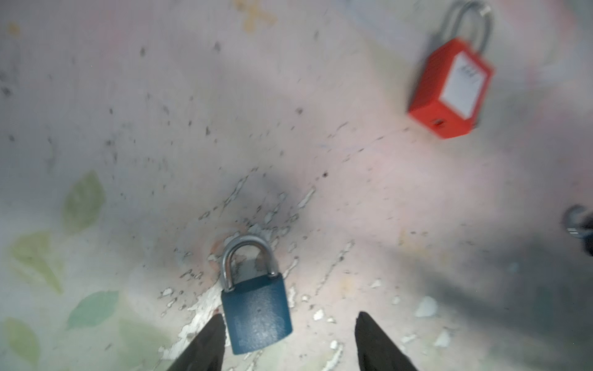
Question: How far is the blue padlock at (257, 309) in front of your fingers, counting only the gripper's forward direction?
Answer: Along the tool axis, the blue padlock at (257, 309) sits beyond the tool tip by 2.1 centimetres.

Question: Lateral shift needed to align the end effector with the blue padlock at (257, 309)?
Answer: For the fingers to line up with the blue padlock at (257, 309), the hand should shift 1.7 centimetres left.

